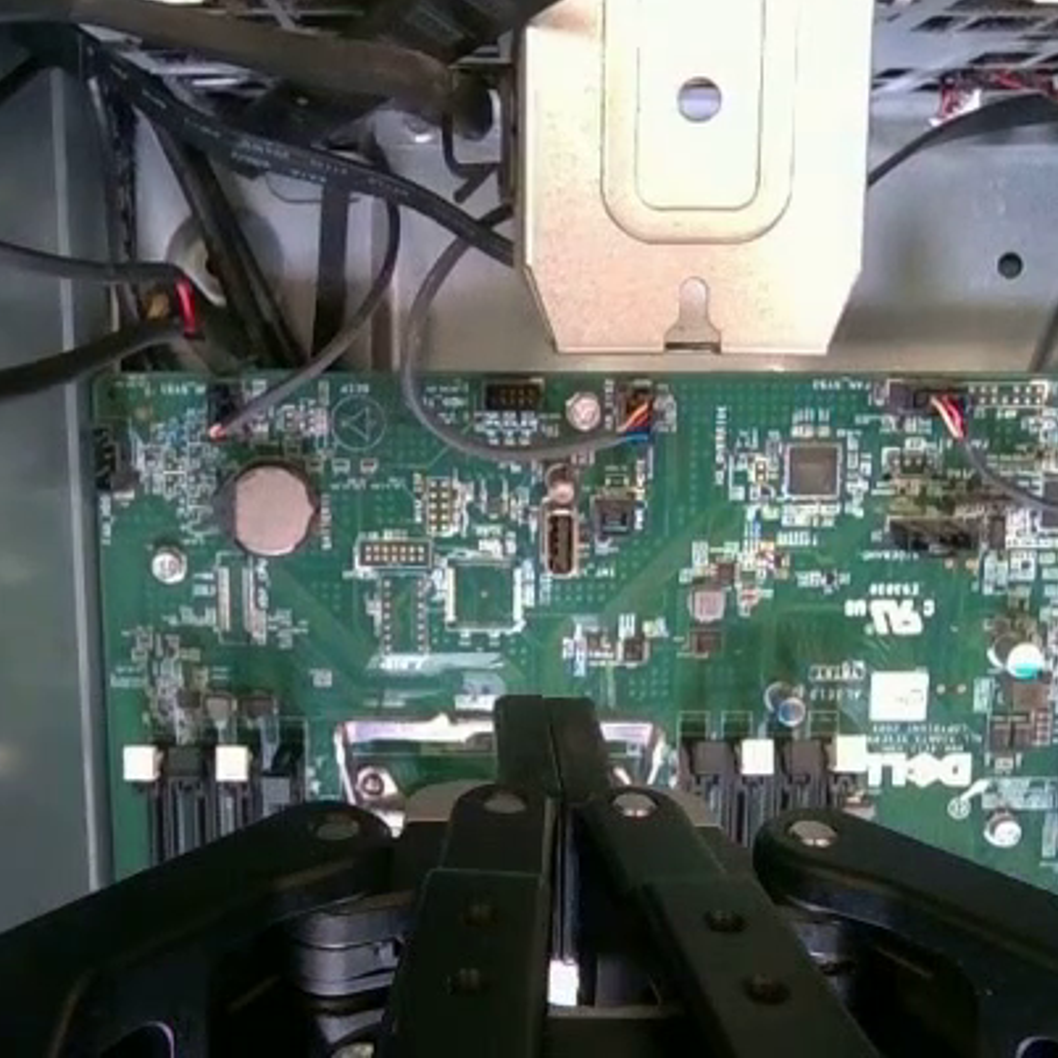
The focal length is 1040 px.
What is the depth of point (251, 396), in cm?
23.2
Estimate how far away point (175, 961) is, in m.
0.086
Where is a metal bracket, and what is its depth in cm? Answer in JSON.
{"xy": [696, 85], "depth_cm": 14.3}
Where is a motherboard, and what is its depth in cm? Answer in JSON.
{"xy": [801, 611], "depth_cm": 23.6}
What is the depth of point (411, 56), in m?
0.142
